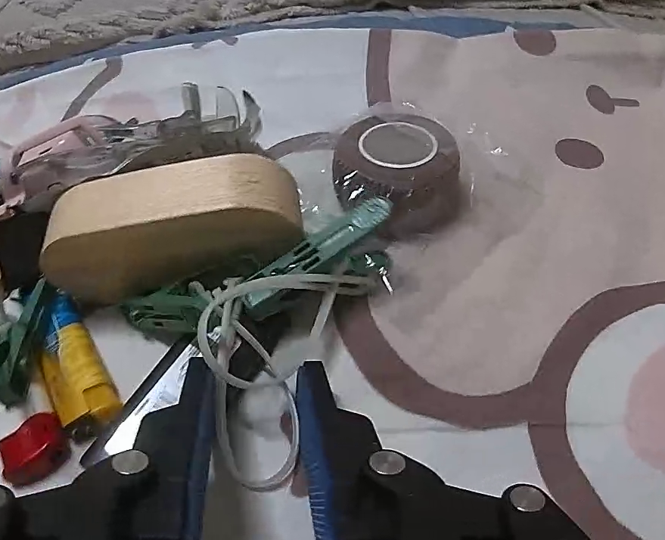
the wooden case at pixel [169, 228] distance from the wrapped brown roll at pixel [396, 167]:
7.7 centimetres
the wrapped brown roll at pixel [396, 167] camera range:
15.4 centimetres
the yellow lighter at pixel [79, 364] distance from lens:
12.6 centimetres
measured depth of pixel [225, 198]:
12.8 centimetres
camera distance pixel [501, 84] minus pixel [328, 423]:
12.0 centimetres
real distance the yellow lighter at pixel [79, 364] to pixel [601, 293]:
16.8 centimetres
